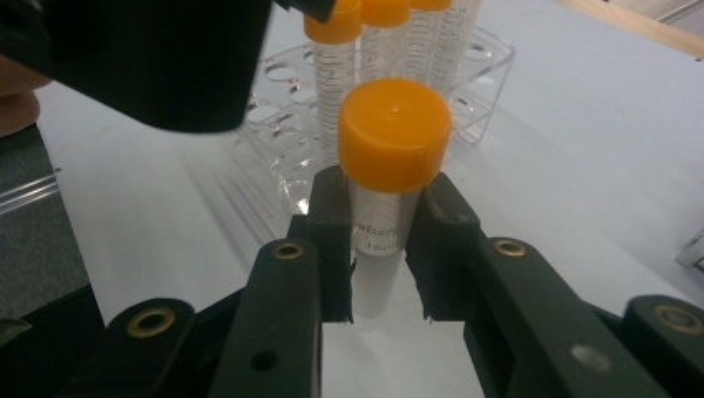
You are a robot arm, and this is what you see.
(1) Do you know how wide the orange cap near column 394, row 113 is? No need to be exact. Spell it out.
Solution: seventeen millimetres
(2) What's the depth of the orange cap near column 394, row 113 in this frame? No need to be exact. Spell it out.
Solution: fifty-eight millimetres
